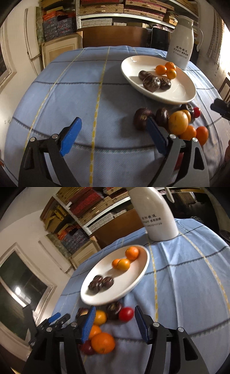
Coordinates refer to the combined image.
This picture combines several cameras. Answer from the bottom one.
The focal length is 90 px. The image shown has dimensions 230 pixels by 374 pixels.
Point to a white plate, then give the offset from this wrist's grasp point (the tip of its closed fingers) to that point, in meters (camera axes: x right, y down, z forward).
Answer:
(129, 281), offset (0.036, -0.045, 0.105)

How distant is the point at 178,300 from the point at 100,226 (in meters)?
1.265

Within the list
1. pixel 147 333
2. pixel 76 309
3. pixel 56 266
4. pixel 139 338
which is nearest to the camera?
pixel 147 333

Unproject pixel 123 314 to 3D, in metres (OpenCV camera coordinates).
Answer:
(0.015, 0.055, 0.162)

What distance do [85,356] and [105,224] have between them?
1262 millimetres

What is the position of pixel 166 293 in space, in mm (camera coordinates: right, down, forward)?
(104, 17, 157)

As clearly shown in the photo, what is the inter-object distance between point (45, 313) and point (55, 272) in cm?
69.0

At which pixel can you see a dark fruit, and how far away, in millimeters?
(114, 310), 184 millimeters

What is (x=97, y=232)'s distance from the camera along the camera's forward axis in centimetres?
105.9

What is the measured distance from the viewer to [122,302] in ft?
0.688

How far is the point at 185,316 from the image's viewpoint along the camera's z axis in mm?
108

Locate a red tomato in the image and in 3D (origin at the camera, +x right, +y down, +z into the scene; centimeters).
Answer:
(126, 314), at (2.1, 5.5, 15.9)

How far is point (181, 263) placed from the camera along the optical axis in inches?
6.76

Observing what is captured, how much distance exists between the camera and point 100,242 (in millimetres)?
1150

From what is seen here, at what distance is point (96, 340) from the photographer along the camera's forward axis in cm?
13.3

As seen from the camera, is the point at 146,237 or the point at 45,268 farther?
the point at 45,268

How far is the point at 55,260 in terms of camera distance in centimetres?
121.6

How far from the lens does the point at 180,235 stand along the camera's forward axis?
0.767ft

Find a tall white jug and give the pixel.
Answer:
(155, 212)

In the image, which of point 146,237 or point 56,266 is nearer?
point 146,237

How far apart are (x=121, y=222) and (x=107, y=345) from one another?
46.08 inches
